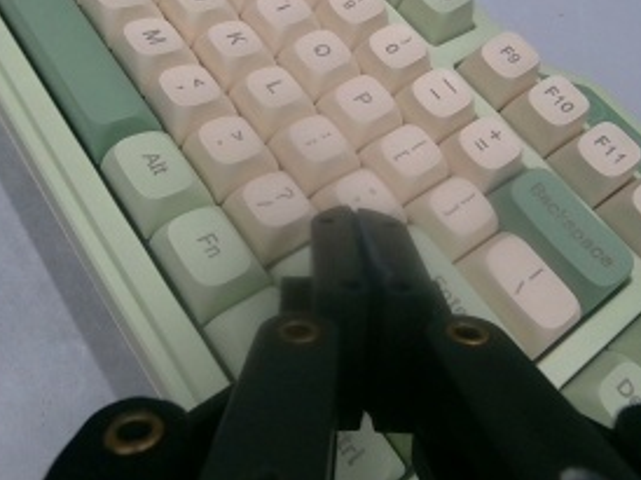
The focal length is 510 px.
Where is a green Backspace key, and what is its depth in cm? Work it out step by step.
Location: (564, 232)
Edges: (511, 181), (614, 293)
Size in pixels = √((614 - 511)² + (293 - 181)²) = 152 px
Actual size ≈ 3.5 cm
Depth = focal length × actual size / size in pixels = 510 × 3.5 / 152 = 11.7 cm
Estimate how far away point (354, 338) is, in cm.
8.0
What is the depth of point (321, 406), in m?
0.060
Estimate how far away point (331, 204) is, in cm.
11.8
